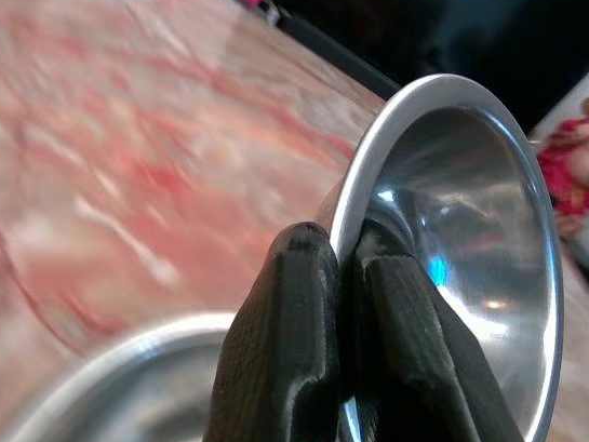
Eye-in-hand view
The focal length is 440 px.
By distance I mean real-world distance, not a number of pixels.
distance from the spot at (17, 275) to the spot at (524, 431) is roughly 216 millimetres
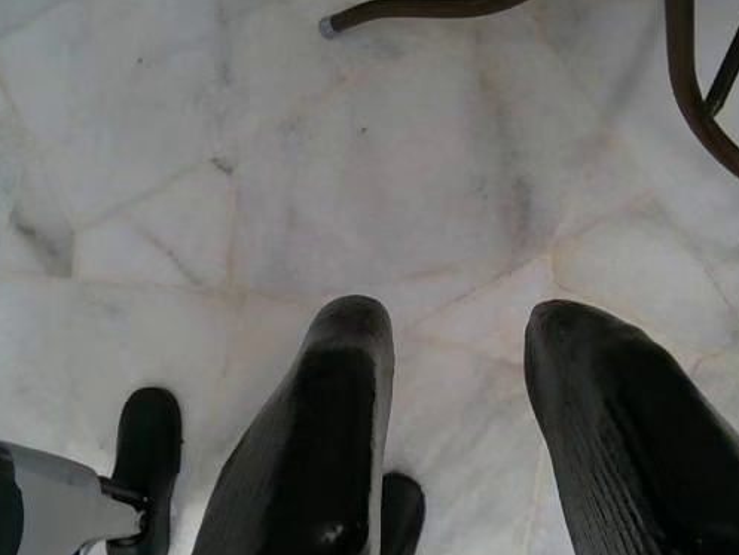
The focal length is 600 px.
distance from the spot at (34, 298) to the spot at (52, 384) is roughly 111 millimetres
